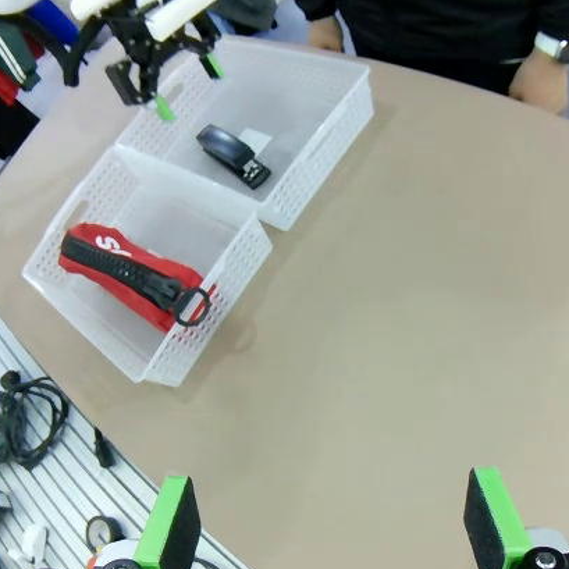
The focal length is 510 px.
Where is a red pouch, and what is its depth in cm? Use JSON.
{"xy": [149, 283], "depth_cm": 47.9}
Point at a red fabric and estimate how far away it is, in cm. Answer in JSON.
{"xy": [0, 84], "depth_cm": 141.0}
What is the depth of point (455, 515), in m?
0.416
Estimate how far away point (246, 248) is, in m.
0.517
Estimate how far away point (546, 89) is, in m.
0.613
